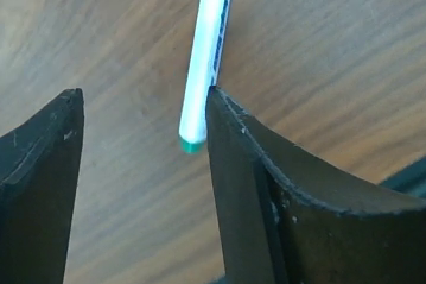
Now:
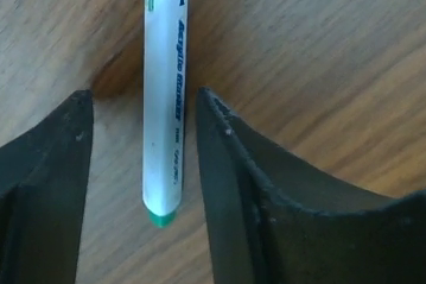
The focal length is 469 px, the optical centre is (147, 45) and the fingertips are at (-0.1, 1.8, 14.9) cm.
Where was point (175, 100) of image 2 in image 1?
[214, 55]
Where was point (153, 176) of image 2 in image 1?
[190, 112]
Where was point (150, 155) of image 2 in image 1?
[190, 95]
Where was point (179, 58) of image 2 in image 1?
[221, 25]
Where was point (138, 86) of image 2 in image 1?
[189, 43]
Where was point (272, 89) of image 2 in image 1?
[284, 61]
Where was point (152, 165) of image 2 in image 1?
[191, 103]
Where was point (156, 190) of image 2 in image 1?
[191, 123]
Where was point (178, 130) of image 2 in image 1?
[213, 78]
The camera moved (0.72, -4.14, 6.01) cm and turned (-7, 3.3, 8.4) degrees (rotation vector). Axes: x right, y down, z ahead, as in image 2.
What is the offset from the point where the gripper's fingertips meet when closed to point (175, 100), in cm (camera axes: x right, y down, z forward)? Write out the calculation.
In image 1: (214, 55)
Lens distortion: small
With the camera's turn undone = (214, 55) rotated by (7, -3.3, -8.4) degrees = (184, -10)
Disparity in y = -10 − 100 = -110 px
Pixels from centre = -10 − 45 = -55 px
Depth = (focal length × move down − pixels from centre × move ahead) ÷ disparity = (469 × (-4.14) − (-55) × 6.01) ÷ (-110) = (-1941.66 − (-330.55)) ÷ (-110) = -1611.11 ÷ (-110) = 14.6 cm
Right of the camera = (x − centre x) × depth ÷ focal length = (175 − 147) × 14.6 ÷ 469 = 0.9 cm
Down from the camera = (y − centre y) × depth ÷ focal length = (100 − 45) × 14.6 ÷ 469 = 1.7 cm
Offset = (right, down, depth) − fingertips = (0.9, 1.7, 14.6) − (-0.1, 1.8, 14.9) = (1.0, -0.1, -0.3) cm
Would the fingertips close on that exact spot? yes
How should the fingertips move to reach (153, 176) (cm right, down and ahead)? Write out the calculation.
In image 1: (190, 112)
Lens distortion: small
With the camera's turn undone = (190, 112) rotated by (7, -3.3, -8.4) degrees = (168, 49)
Disparity in y = 49 − 176 = -127 px
Pixels from centre = 49 − 45 = 4 px
Depth = (focal length × move down − pixels from centre × move ahead) ÷ disparity = (469 × (-4.14) − 4 × 6.01) ÷ (-127) = (-1941.66 − 24.04) ÷ (-127) = -1965.7 ÷ (-127) = 15.5 cm
Right of the camera = (x − centre x) × depth ÷ focal length = (153 − 147) × 15.5 ÷ 469 = 0.2 cm
Down from the camera = (y − centre y) × depth ÷ focal length = (176 − 45) × 15.5 ÷ 469 = 4.3 cm
Offset = (right, down, depth) − fingertips = (0.2, 4.3, 15.5) − (-0.1, 1.8, 14.9) = (0.3, 2.5, 0.6) cm
Would the fingertips close on that exact spot? no
